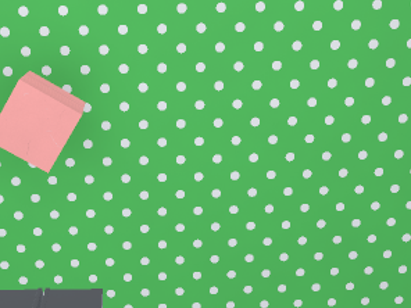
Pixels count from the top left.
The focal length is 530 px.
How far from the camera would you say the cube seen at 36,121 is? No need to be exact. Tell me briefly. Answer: Around 26 cm.
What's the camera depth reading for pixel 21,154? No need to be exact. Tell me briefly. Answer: Maybe 27 cm.
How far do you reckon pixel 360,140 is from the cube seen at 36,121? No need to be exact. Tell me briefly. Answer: Estimated: 19 cm.
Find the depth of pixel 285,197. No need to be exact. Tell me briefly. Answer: Depth: 34 cm.
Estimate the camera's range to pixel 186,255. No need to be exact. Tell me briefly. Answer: It's 34 cm away.
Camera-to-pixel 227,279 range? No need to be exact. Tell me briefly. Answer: It's about 35 cm away.
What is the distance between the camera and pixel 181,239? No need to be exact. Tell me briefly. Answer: The depth is 33 cm.
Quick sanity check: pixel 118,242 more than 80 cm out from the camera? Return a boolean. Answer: False
